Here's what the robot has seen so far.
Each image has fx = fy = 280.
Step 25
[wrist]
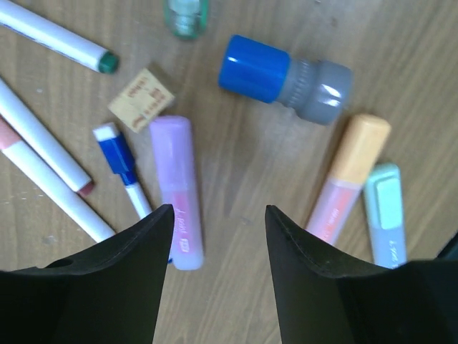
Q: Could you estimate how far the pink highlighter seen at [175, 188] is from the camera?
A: Its depth is about 0.175 m.
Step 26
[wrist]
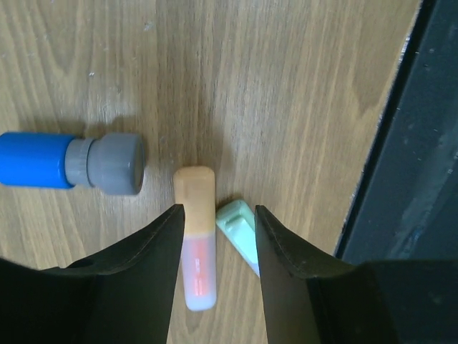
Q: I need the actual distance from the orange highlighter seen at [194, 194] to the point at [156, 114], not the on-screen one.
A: 0.050 m or so.
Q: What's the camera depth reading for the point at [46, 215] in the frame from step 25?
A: It's roughly 0.204 m from the lens.
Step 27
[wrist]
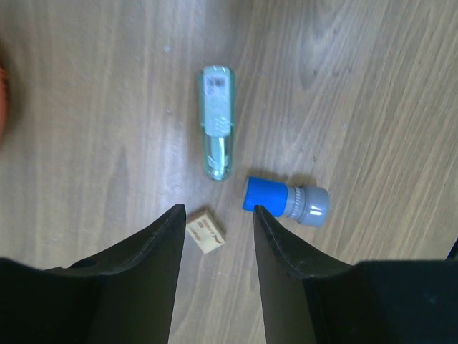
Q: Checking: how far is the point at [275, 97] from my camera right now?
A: 0.215 m from the camera.
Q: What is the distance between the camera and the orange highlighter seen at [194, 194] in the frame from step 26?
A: Looks like 0.164 m.
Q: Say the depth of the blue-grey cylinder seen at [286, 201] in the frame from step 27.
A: Somewhere near 0.213 m.
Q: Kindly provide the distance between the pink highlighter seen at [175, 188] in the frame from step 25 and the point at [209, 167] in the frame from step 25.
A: 0.028 m or so.
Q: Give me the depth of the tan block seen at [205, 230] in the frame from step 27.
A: I'd say 0.234 m.
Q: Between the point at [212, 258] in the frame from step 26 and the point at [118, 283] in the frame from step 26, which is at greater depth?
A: The point at [212, 258] in the frame from step 26 sits farther back.
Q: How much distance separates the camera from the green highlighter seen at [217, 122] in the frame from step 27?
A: It's about 0.205 m away.
